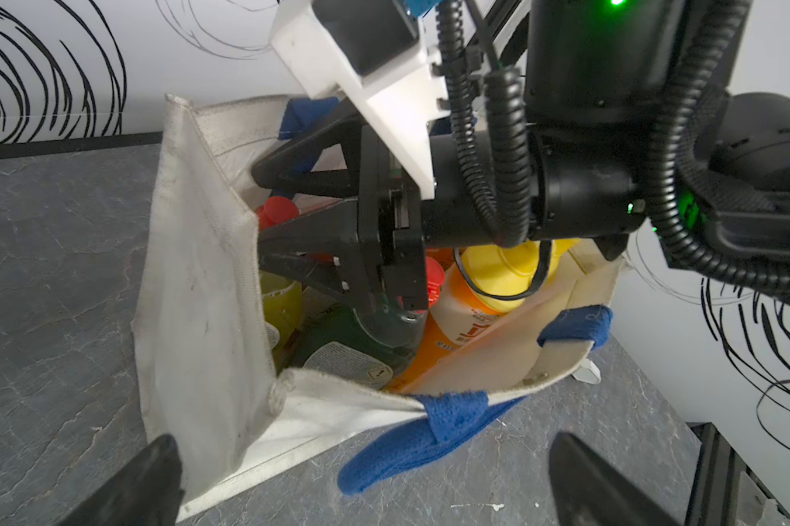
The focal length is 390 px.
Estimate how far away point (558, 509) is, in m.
0.090
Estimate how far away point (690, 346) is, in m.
0.644
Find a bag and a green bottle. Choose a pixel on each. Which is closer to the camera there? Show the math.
Bag: pixel (210, 342), depth ≈ 19.7 cm
Green bottle: pixel (362, 346), depth ≈ 28.0 cm
Compare the depths: 19.7 < 28.0
Closer: bag
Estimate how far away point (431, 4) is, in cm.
12.4
